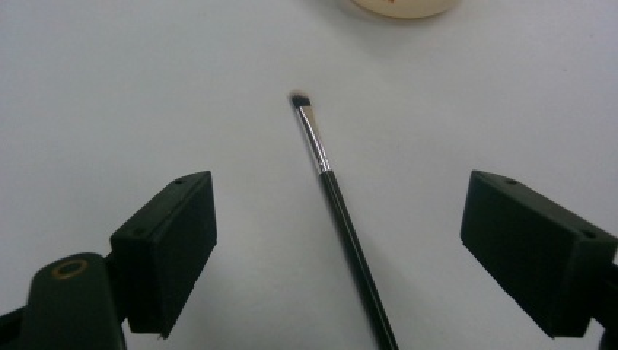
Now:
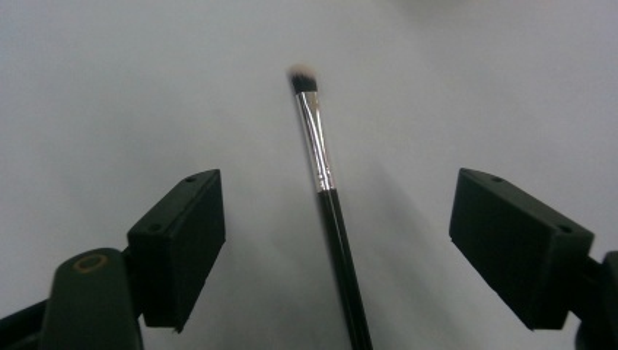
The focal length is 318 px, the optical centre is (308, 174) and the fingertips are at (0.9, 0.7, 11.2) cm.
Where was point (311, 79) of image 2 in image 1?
[306, 98]
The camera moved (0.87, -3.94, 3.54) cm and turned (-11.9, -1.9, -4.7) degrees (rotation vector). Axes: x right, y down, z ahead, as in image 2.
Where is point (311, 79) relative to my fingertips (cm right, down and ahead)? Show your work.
In image 1: (306, 98)
Lens distortion: small
Corrected for the turn = (306, 98) rotated by (11.9, 1.9, 4.7) degrees = (326, 24)
Disparity in y = 24 - 79 = -55 px
Pixels from centre = 24 - 174 = -150 px
Depth = (focal length * move down - pixels from centre * move ahead) / disparity = (318 * (-3.94) - (-150) * 3.54) / (-55) = (-1252.92 - (-531)) / (-55) = -721.92 / (-55) = 13.1 cm
Right of the camera = (x - centre x) * depth / focal length = (311 - 308) * 13.1 / 318 = 0.1 cm
Down from the camera = (y - centre y) * depth / focal length = (79 - 174) * 13.1 / 318 = -3.9 cm
Offset = (right, down, depth) - fingertips = (0.1, -3.9, 13.1) - (0.9, 0.7, 11.2) = (-0.8, -4.6, 1.9) cm
Between the fingers? no
